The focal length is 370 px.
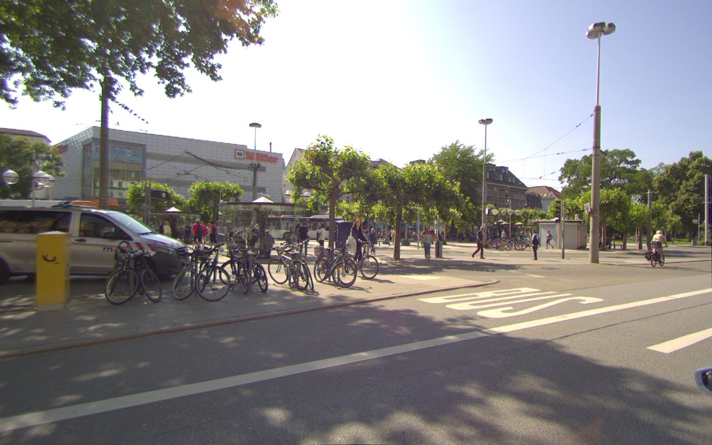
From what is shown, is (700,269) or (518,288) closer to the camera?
(518,288)

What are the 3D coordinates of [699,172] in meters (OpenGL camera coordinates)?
(57.00, 8.42, -60.97)

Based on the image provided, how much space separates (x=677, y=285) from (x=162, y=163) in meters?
62.7

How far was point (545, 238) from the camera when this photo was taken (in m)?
36.1

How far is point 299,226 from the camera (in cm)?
1898

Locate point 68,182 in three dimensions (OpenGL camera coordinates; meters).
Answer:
(-46.53, 6.60, -58.59)

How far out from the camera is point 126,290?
751cm

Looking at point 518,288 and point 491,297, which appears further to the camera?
point 518,288

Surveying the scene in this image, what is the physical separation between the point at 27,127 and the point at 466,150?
3414 inches

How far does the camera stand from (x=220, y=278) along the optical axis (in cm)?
923

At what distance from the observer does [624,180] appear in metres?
77.6

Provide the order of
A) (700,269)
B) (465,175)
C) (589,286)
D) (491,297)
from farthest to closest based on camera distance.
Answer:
(465,175) > (700,269) > (589,286) > (491,297)

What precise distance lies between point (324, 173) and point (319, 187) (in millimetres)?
1673

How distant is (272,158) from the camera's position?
6856 cm

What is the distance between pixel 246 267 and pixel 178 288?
148cm

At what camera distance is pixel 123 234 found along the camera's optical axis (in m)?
9.11

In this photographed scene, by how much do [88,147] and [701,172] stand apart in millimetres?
110311

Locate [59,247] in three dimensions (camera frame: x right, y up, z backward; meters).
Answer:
(-5.28, -0.37, -6.45)

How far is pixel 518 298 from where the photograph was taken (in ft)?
27.1

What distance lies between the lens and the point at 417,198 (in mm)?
21451

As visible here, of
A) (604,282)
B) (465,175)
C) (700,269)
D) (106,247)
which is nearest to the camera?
(106,247)

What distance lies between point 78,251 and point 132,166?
5428 cm

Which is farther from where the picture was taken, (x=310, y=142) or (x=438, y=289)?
(x=310, y=142)
